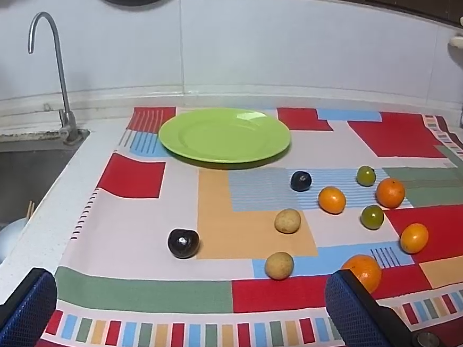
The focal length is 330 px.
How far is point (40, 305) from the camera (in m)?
0.092
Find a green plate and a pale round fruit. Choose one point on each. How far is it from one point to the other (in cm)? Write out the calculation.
Green plate: at (213, 135), depth ≈ 55.4 cm
Pale round fruit: at (287, 221), depth ≈ 33.5 cm
Gap in the image plane ≈ 13.5 cm
Depth gap = 55.4 - 33.5 = 21.9 cm
Total distance = √(gap in the image plane² + depth gap²) = √(13.5² + 21.9²) = 25.7 cm
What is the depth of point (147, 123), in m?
0.599
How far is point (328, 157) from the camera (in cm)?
49.2
